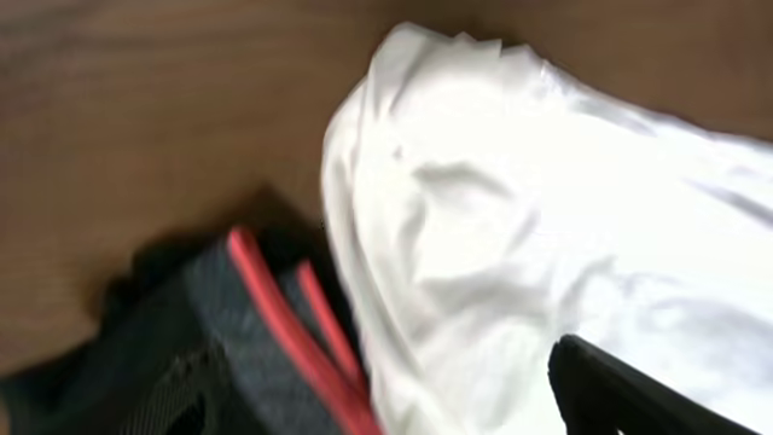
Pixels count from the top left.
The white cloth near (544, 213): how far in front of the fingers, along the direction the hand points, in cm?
For the fingertips to be even with the white cloth, the arm must advance 18.7 cm.
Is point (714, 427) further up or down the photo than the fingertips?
Point (714, 427) is further down in the photo.
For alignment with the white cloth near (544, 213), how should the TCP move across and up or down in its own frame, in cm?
Aligning the claw with the white cloth near (544, 213) in the end effector's frame takes 11.4 cm to the right and 5.1 cm down.
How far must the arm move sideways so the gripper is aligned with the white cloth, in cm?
Seen from the wrist camera, the white cloth is offset from the fingertips by 11.4 cm to the right.
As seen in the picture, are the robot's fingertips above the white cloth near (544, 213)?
No.
